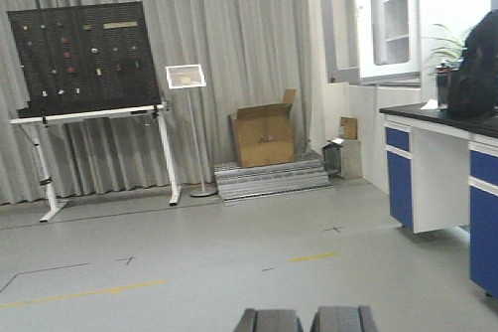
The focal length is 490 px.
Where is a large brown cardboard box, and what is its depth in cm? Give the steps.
Position in the image: (263, 128)
Edges: (233, 133), (292, 125)
Span in the image = √((292 - 233)² + (133 - 125)²) = 60 px
Actual span ≈ 53.0 cm
Depth = focal length × actual span / span in the image = 490 × 53.0 / 60 = 432.8 cm
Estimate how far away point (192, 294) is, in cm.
240.4
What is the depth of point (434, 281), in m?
2.340
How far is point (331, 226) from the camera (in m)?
3.277
